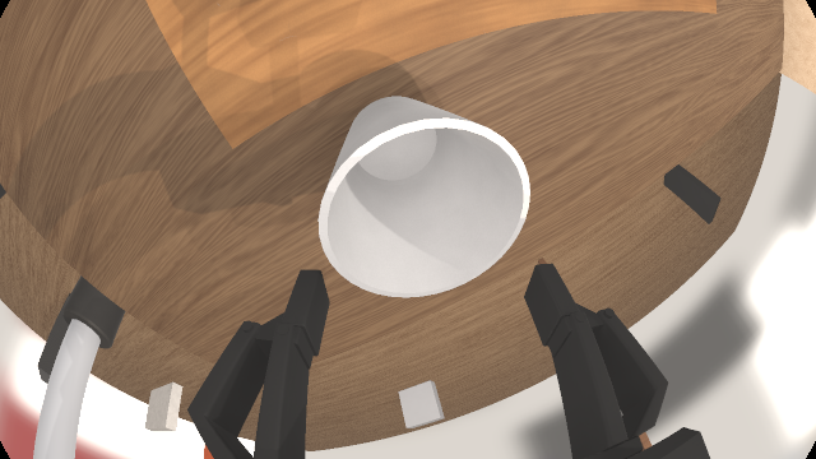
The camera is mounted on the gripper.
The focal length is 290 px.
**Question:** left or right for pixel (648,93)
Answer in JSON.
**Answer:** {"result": "right"}

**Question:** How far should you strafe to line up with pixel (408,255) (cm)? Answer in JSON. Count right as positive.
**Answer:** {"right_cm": -0.9}

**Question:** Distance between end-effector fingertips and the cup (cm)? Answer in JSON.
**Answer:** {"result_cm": 5.7}

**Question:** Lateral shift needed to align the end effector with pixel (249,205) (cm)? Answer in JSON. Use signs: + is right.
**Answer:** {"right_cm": -11.4}

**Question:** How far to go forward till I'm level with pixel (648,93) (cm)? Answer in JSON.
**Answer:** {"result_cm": 11.3}

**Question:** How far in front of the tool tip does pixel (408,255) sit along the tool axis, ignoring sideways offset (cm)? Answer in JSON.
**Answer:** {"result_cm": 1.9}

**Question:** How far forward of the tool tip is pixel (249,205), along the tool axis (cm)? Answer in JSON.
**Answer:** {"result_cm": 6.3}

